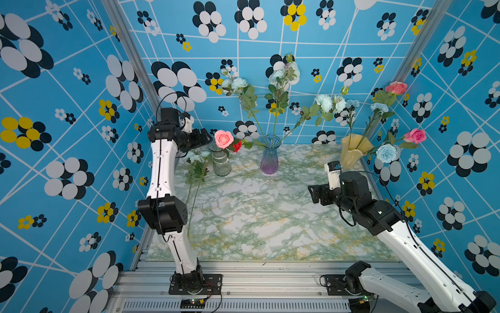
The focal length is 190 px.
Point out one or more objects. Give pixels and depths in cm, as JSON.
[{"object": "yellow fluted glass vase", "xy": [353, 146], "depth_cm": 100.1}, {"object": "purple blue glass vase", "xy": [270, 160], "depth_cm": 107.7}, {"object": "red rose stem", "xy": [249, 145], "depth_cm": 88.4}, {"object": "white blue flower bunch", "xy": [324, 106], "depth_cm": 75.2}, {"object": "aluminium base rail", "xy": [248, 287], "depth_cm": 75.3}, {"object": "small green circuit board", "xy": [184, 303], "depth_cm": 73.2}]
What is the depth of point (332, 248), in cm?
84.4
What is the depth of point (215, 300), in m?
0.724
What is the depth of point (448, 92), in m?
0.687
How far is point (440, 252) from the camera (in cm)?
72.3
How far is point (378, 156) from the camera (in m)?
0.760
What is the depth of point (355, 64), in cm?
88.1
